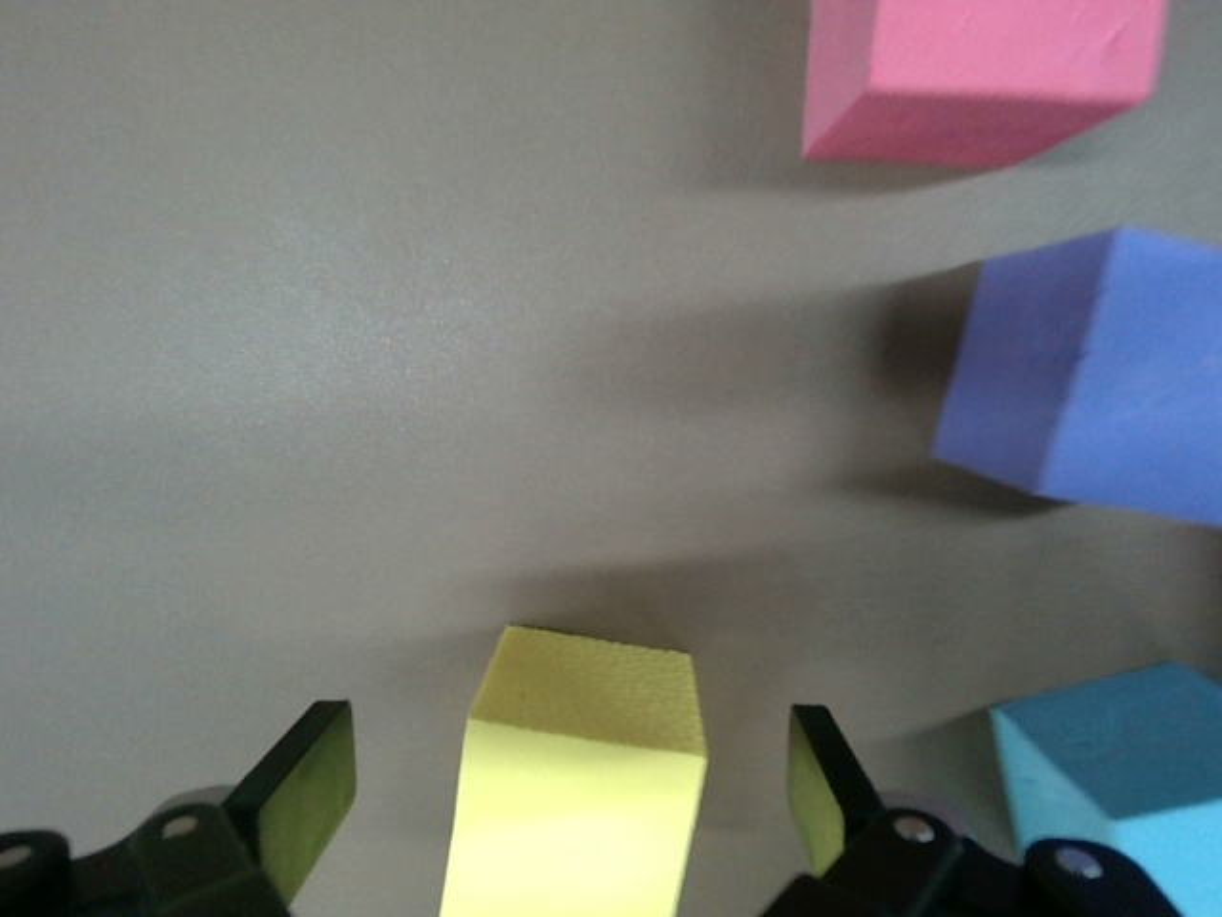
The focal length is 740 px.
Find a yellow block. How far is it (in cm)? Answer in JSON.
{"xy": [583, 746], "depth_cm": 17.8}
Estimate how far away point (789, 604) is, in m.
0.235
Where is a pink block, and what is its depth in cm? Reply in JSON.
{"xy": [969, 85], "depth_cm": 15.3}
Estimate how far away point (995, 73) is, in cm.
15.3
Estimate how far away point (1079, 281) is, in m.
0.166
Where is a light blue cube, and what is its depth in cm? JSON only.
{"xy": [1083, 400], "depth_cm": 16.3}
